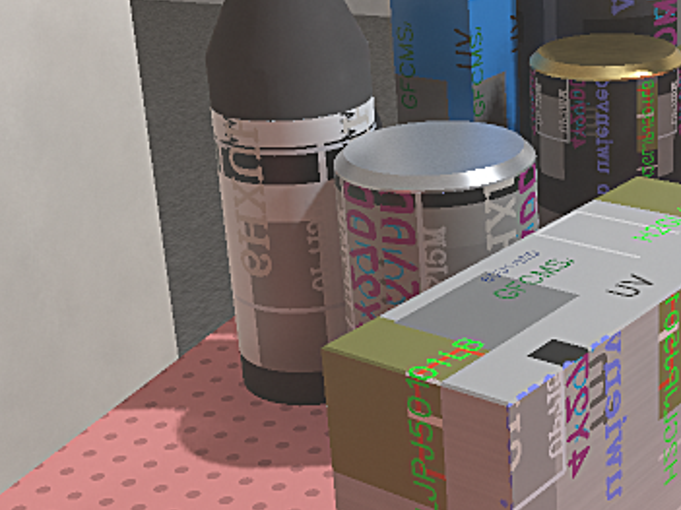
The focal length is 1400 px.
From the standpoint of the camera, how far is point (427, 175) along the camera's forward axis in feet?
1.579

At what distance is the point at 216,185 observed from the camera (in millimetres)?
2757

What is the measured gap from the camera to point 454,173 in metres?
0.481

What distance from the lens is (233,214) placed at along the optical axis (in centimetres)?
55.3

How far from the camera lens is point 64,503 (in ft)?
1.695

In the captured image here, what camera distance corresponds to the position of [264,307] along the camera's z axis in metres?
0.558
